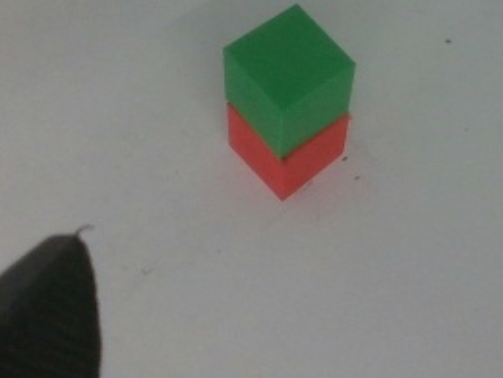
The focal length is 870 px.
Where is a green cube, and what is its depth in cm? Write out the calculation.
Pixel: (289, 68)
Opposite edges: (254, 29), (323, 127)
Size in pixels = √((323 − 254)² + (127 − 29)²) = 120 px
True size ≈ 6.6 cm
Depth = focal length × true size ÷ size in pixels = 870 × 6.6 ÷ 120 = 47.9 cm
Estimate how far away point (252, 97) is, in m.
0.453
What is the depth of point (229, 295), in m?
0.490
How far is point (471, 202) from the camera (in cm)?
53.2
